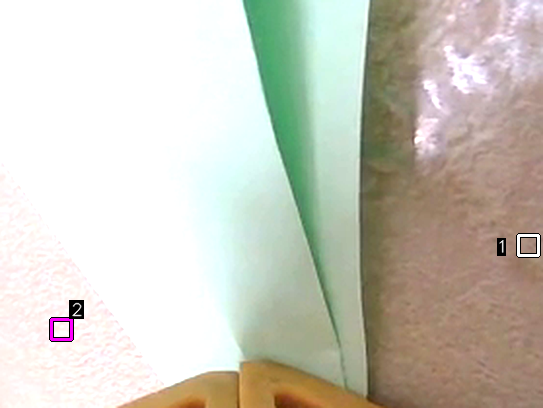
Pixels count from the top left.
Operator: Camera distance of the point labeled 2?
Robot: roughly 12.2 centimeters
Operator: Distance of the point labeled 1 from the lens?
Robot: roughly 6.5 centimeters
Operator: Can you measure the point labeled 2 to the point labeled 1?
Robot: roughly 8.1 centimeters
